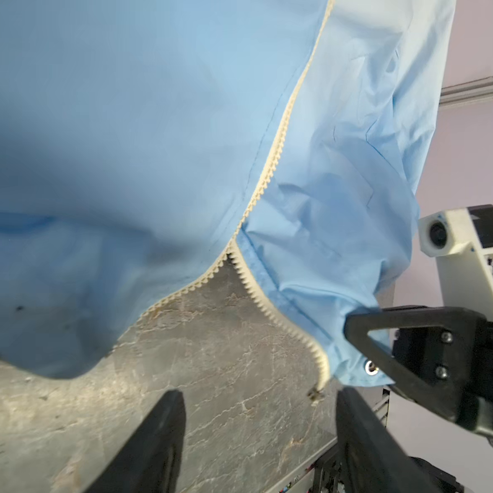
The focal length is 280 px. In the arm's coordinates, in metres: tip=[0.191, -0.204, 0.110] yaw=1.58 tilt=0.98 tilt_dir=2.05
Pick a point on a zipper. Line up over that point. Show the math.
Zipper: at (251, 283)
Spot straight below the gripper: (106, 337)
Offset right in the picture ≈ 0.081 m
Offset up in the picture ≈ 0.019 m
Picture right, in the arm's axes = (cos(yaw), sin(yaw)) = (cos(1.58), sin(1.58)) = (-0.009, 1.000)
Picture up, in the arm's axes = (-sin(yaw), cos(yaw)) = (-1.000, -0.009)
Move = offset right × picture right + offset up × picture up = 0.081 × (-0.009, 1.000) + 0.019 × (-1.000, -0.009) = (-0.020, 0.081) m
Target = tip + move = (0.191, -0.204) + (-0.020, 0.081) = (0.171, -0.123) m
Distance to move = √((-0.020)² + 0.081²) = 0.083 m
Lined up before the move (within 0.02 m)? 0.083 ≥ 0.02, so no
